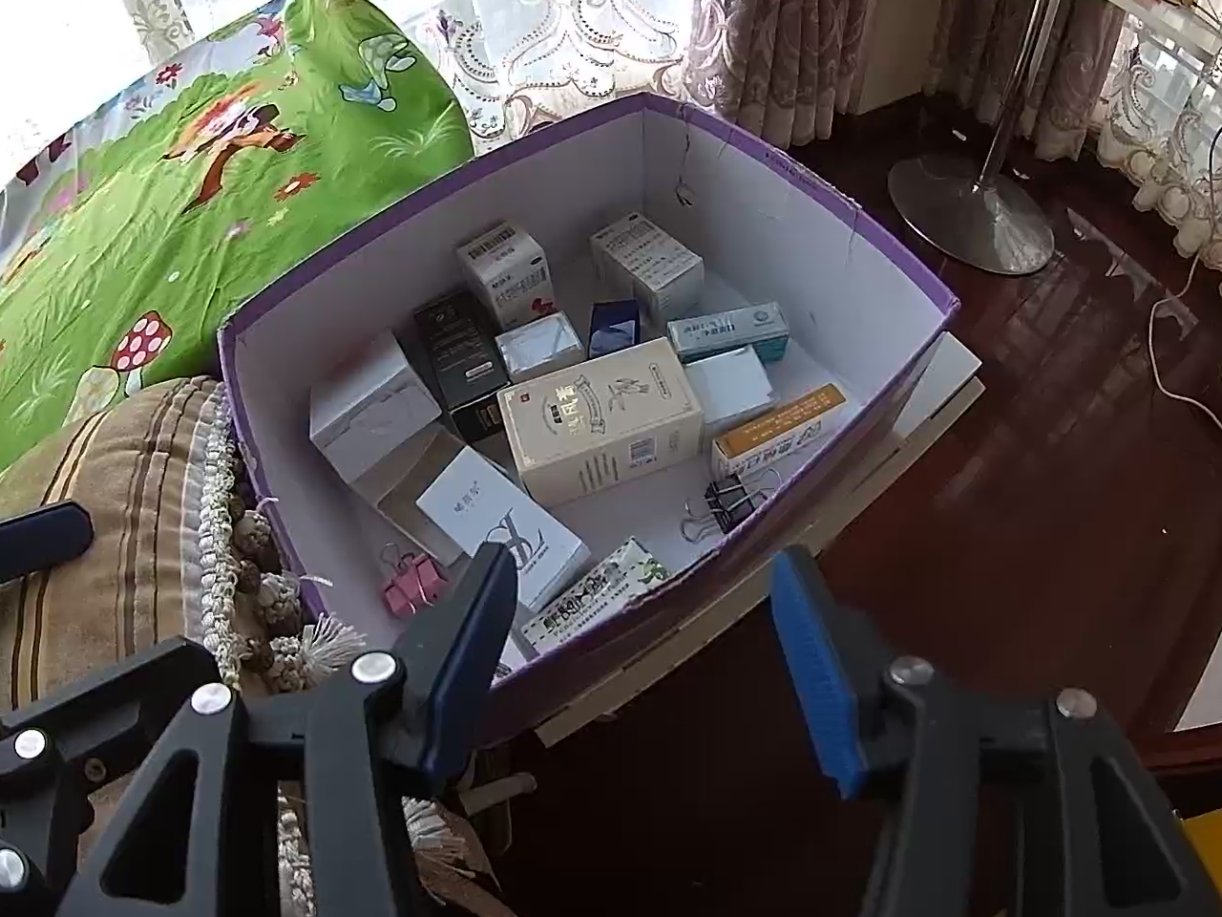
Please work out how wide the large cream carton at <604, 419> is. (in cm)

6.5 cm

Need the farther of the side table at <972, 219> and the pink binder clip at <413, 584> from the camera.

the side table

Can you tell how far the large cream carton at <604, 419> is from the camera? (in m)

0.288 m

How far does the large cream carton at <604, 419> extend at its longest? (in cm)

9.4 cm

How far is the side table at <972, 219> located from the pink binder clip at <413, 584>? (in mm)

1333 mm

